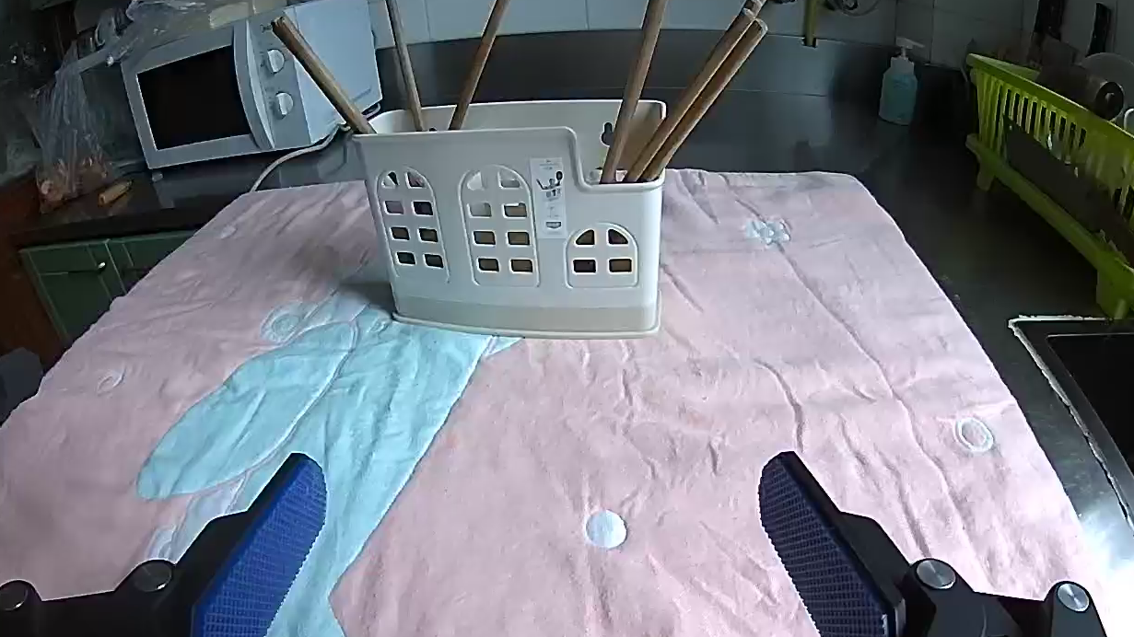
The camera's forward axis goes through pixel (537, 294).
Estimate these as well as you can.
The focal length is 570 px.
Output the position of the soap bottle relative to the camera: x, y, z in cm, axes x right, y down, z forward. (65.0, -39.1, 81.3)
